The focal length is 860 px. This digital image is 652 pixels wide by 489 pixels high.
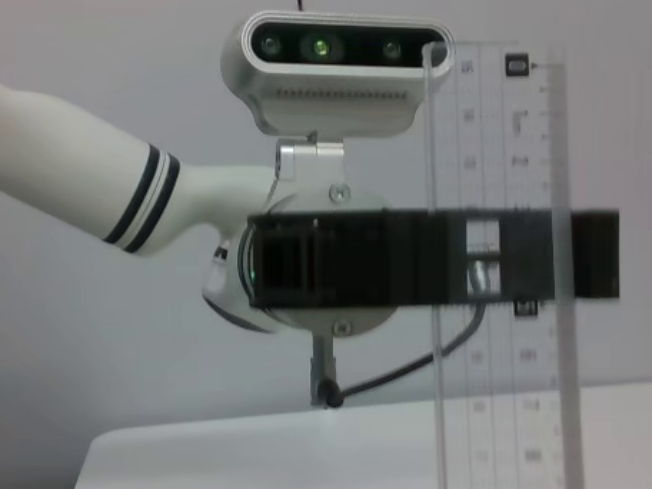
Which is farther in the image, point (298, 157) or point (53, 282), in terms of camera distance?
point (53, 282)

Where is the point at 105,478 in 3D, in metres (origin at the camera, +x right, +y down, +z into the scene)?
(-0.176, 0.186, 0.681)

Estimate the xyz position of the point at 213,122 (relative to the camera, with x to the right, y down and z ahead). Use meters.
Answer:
(-0.098, -0.107, 0.761)

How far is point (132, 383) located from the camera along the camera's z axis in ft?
2.592

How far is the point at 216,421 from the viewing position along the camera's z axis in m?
0.798

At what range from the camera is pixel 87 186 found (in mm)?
443

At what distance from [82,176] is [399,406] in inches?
18.00

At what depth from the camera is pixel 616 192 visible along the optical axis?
0.814 m

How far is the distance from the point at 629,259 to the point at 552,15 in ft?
0.778

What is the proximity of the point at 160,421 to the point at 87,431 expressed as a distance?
6.7cm

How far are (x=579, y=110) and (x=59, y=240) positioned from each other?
0.478m

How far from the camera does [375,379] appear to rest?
0.819m

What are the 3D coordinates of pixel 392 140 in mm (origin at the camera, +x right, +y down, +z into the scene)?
(60, -94, 789)

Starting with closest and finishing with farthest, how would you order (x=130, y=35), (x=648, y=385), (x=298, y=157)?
1. (x=298, y=157)
2. (x=130, y=35)
3. (x=648, y=385)

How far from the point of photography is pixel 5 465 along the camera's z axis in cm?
78.4

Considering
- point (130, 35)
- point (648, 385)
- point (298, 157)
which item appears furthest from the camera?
point (648, 385)

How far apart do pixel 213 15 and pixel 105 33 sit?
0.304ft

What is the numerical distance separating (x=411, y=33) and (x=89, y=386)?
0.524 m

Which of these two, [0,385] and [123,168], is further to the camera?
[0,385]

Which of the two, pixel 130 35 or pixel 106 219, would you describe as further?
pixel 130 35

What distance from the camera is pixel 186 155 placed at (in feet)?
2.504

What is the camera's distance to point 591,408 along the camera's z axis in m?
0.791

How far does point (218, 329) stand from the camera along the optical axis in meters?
0.794
